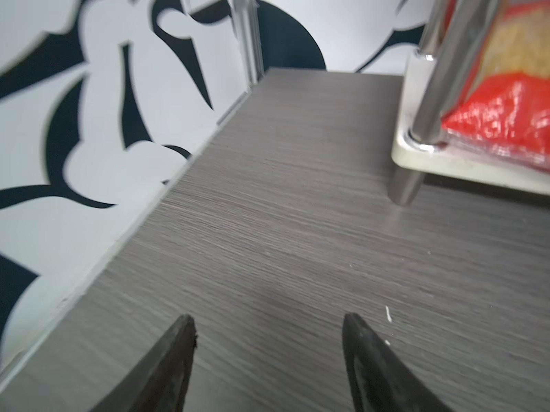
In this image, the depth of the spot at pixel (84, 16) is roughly 220 millimetres.
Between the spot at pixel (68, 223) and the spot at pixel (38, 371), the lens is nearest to the spot at pixel (38, 371).
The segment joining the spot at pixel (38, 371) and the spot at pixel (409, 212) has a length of 320 millimetres.
